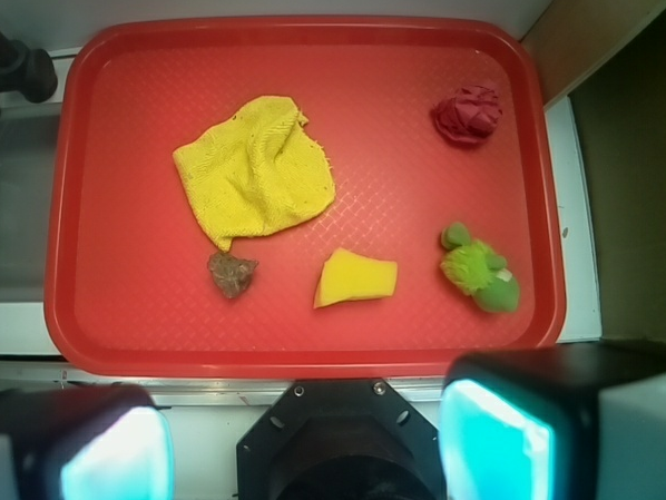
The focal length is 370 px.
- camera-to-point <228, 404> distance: 28 cm
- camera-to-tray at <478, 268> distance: 27 cm
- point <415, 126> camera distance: 32 cm
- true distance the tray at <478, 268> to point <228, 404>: 22 cm
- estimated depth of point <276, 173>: 29 cm
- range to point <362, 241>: 30 cm
